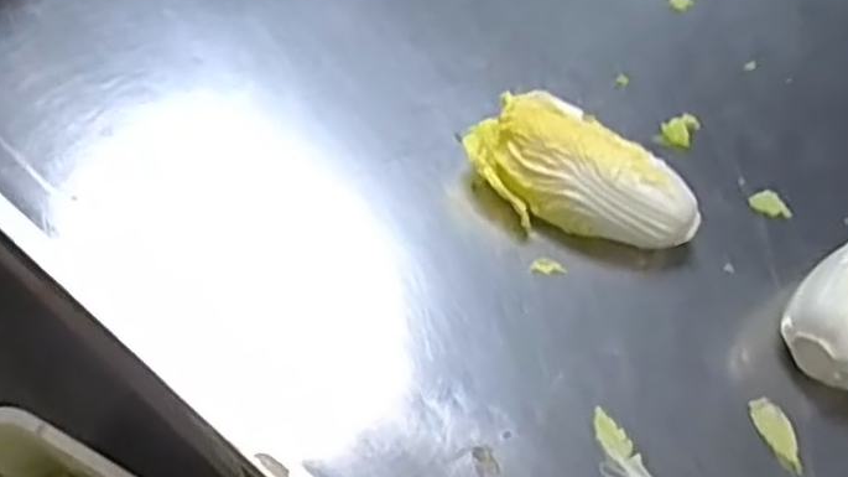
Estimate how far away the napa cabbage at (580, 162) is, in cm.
69.0
